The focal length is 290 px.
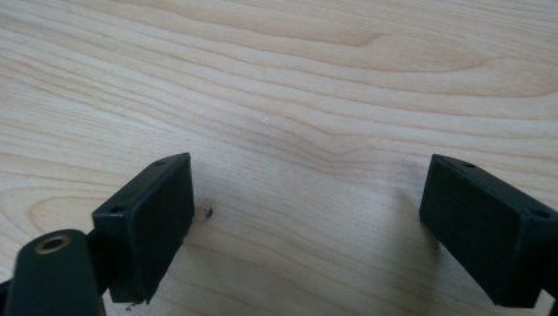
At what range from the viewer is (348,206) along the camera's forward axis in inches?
4.11

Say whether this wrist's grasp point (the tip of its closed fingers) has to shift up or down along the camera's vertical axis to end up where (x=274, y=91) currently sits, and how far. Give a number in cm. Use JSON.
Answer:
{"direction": "up", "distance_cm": 3.6}

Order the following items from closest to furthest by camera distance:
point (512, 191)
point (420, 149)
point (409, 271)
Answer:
point (512, 191)
point (409, 271)
point (420, 149)

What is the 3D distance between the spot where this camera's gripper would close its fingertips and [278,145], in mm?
15

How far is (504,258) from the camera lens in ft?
0.207

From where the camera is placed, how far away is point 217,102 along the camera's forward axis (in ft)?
0.415

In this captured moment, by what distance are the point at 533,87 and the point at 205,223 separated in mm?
154

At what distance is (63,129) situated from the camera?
0.121 m

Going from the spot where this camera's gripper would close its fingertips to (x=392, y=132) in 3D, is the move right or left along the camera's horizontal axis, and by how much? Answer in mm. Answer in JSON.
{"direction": "right", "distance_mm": 39}

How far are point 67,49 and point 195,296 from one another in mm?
137

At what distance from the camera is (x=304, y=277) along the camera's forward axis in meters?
0.094

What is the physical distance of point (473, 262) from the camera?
0.235ft

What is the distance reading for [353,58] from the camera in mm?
138

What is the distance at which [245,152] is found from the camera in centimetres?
11.5

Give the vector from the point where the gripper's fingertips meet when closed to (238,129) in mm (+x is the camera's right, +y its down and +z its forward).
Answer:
(-25, -18, 7)

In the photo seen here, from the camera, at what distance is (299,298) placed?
3.57 inches

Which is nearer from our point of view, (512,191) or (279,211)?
(512,191)

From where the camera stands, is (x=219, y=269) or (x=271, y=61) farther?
(x=271, y=61)

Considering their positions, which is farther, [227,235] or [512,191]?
[227,235]

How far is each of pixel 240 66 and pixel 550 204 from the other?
0.136 meters

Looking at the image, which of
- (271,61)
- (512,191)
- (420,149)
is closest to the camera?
(512,191)

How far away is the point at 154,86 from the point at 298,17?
0.269ft

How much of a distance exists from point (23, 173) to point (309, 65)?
128 mm

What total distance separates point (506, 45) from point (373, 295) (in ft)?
0.457

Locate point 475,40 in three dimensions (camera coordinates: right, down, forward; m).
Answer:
(0.100, -0.059, 0.143)

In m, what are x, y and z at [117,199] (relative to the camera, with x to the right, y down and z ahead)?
(-0.037, 0.010, 0.065)

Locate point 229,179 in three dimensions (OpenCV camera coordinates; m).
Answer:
(-0.019, 0.008, 0.110)
